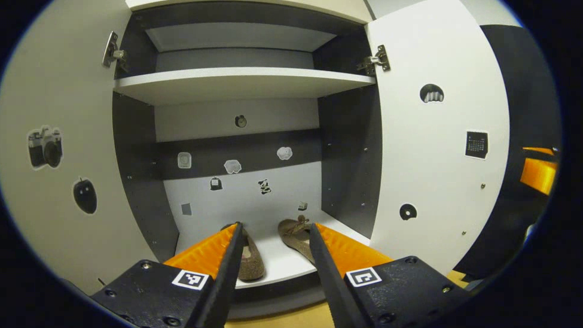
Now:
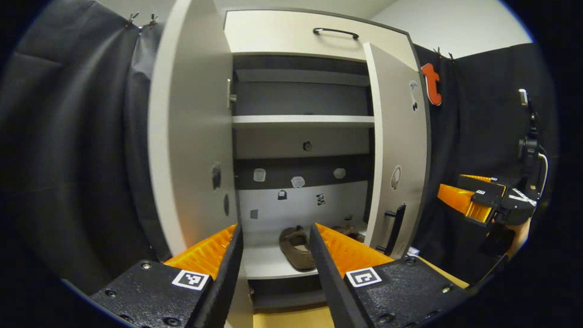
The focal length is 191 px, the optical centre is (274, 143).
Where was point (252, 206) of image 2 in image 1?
[182, 200]
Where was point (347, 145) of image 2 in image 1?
[291, 118]
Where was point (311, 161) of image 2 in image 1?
[247, 140]
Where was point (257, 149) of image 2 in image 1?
[180, 128]
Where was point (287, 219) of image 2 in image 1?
[226, 214]
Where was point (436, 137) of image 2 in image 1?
hidden
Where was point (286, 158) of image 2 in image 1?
[216, 137]
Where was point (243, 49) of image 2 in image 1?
[144, 2]
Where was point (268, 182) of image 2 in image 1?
[197, 169]
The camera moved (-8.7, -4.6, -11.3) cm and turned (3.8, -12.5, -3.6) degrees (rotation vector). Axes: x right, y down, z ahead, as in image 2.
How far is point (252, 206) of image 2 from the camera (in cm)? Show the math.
In image 1: (182, 200)
Lens distortion: too large to triangulate
Depth by eye ≈ 62.8 cm
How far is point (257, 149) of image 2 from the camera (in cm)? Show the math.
In image 1: (180, 128)
Lens distortion: too large to triangulate
Depth by eye ≈ 62.7 cm
